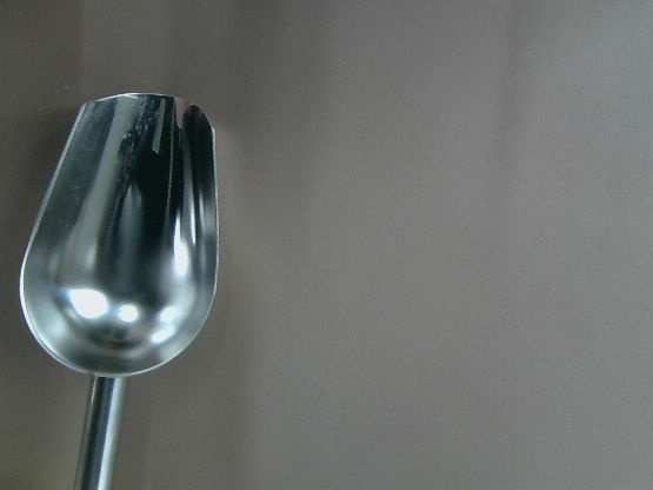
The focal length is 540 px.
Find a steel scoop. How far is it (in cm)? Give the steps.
Location: (124, 244)
Edge pixels: (23, 258), (204, 321)
Size in pixels = sqrt((204 - 23)**2 + (321 - 258)**2) = 192 px
Physical size ~ 9.7 cm
Distance from the camera = focal length * physical size / size in pixels = 540 * 9.7 / 192 = 27.3 cm
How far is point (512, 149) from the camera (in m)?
0.33
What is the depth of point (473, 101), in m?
0.32
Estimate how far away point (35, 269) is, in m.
0.28
